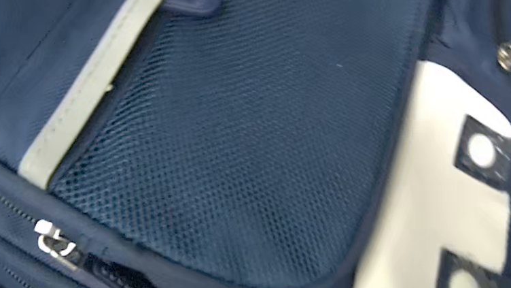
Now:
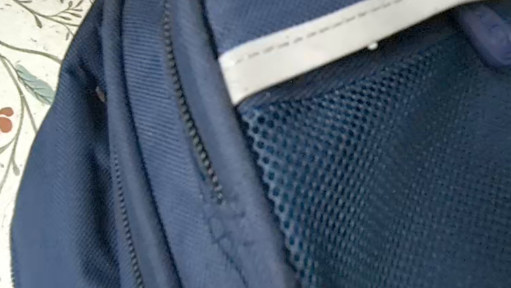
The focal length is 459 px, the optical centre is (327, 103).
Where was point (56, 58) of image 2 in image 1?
out of view
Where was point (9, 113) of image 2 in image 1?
out of view
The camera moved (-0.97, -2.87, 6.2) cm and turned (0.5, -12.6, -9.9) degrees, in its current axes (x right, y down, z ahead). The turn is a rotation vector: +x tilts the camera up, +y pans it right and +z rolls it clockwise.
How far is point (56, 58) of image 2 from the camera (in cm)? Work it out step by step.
In image 1: out of view, so can't triangulate
Depth by eye ≈ 22.3 cm
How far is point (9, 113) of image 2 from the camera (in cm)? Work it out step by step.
In image 1: out of view, so can't triangulate
Depth by eye ≈ 21.0 cm
